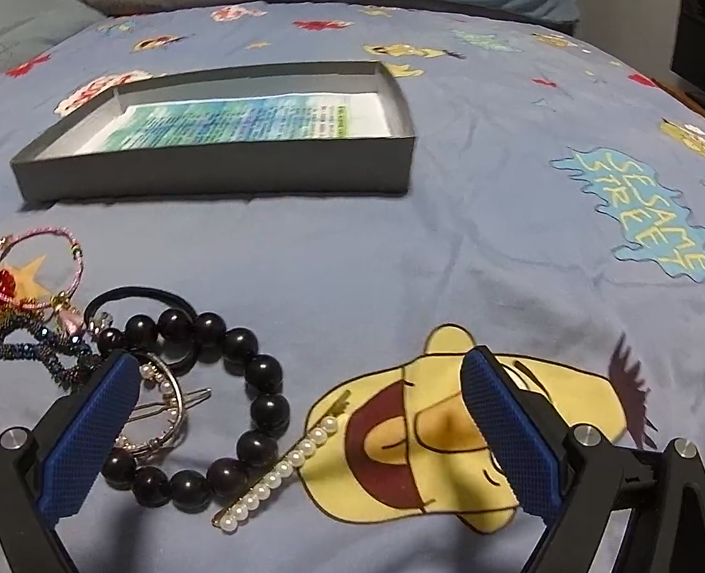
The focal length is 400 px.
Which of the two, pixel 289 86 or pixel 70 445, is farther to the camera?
pixel 289 86

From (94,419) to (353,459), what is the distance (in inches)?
3.47

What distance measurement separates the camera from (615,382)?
146 millimetres

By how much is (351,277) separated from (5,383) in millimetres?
183

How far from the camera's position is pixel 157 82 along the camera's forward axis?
34.5cm

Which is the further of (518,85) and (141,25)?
(141,25)

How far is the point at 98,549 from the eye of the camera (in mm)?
101

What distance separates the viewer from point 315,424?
14.0cm

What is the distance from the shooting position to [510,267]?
0.178 metres

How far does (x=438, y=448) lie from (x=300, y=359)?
0.210 feet

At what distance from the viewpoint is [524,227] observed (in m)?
0.220

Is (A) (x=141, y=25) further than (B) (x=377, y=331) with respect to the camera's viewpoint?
Yes

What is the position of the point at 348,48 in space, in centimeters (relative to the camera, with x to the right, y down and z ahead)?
(0.4, -36.4, 54.3)

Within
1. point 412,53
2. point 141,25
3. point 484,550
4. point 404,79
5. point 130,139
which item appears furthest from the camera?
point 141,25

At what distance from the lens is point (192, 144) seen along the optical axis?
0.209 meters

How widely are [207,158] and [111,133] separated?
0.194 meters

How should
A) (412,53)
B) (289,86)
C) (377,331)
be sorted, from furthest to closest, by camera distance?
(412,53) → (289,86) → (377,331)

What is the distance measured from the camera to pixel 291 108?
0.339 metres

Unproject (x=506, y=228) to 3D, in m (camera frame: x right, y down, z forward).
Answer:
(0.089, -0.031, 0.216)

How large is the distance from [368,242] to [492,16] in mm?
1159

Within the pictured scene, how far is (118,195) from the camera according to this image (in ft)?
0.760

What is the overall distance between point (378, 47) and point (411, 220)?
478 mm

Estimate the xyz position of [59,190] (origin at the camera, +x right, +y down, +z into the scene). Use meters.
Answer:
(-0.207, -0.064, 0.225)
